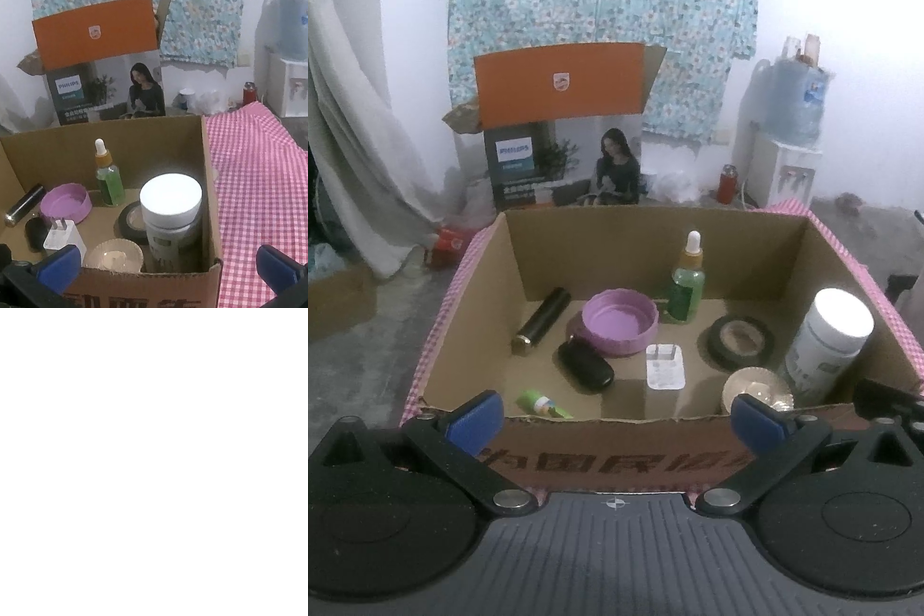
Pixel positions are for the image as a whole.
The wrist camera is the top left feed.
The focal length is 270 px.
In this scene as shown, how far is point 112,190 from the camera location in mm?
344

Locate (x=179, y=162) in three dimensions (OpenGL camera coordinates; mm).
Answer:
(33, -10, -354)

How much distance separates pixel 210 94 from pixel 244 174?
4.179 ft

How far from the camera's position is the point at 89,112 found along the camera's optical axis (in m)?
1.048

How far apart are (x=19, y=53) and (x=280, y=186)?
1.444 meters

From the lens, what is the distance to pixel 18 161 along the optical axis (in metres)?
0.382

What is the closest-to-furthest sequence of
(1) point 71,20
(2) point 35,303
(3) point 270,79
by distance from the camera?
(2) point 35,303 < (1) point 71,20 < (3) point 270,79

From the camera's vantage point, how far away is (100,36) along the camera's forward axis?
0.886 metres

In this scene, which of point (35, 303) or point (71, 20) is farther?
point (71, 20)

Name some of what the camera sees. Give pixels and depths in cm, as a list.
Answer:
- checkered cloth (274, 196): 33.2 cm

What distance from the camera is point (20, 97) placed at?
1290 mm

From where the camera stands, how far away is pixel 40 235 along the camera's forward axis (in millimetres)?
315

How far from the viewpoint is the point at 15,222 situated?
1.154 feet

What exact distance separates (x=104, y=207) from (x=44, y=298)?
11.81 inches

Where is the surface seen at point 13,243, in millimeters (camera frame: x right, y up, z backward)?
(-192, -116, -323)

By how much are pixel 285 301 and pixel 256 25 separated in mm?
1676

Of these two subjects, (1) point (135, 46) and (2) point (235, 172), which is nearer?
(2) point (235, 172)

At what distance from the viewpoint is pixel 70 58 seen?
91.8 cm
